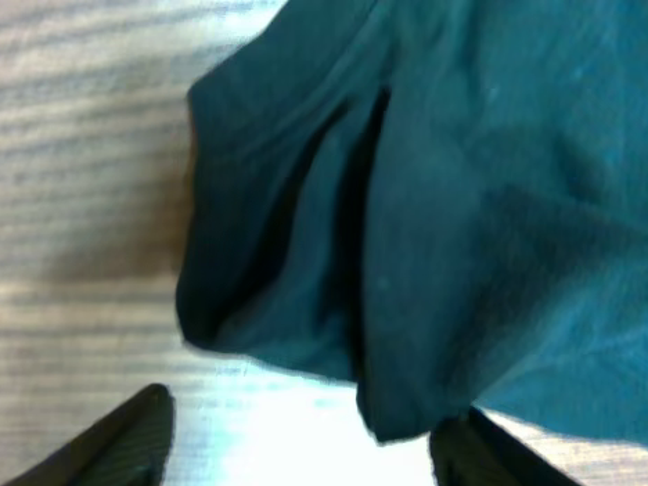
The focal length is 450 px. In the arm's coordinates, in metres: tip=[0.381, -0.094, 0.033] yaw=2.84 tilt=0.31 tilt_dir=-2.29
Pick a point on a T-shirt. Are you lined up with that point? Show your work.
T-shirt: pixel (467, 248)
Where the gripper would land: (286, 346)
Offset right in the image ≈ 0.053 m
Offset up in the image ≈ 0.027 m
Image right, in the arm's axes = (cos(yaw), sin(yaw)) = (cos(2.84), sin(2.84)) = (-0.955, 0.297)
Image up, in the arm's axes = (-sin(yaw), cos(yaw)) = (-0.297, -0.955)
Move = offset right × image right + offset up × image up = 0.053 × (-0.955, 0.297) + 0.027 × (-0.297, -0.955) = (-0.059, -0.010) m
Target = tip + move = (0.381, -0.094) + (-0.059, -0.010) = (0.322, -0.104) m
Length of the move = √((-0.059)² + (-0.010)²) = 0.060 m
Lined up (within 0.02 m)? 0.060 ≥ 0.02, so no
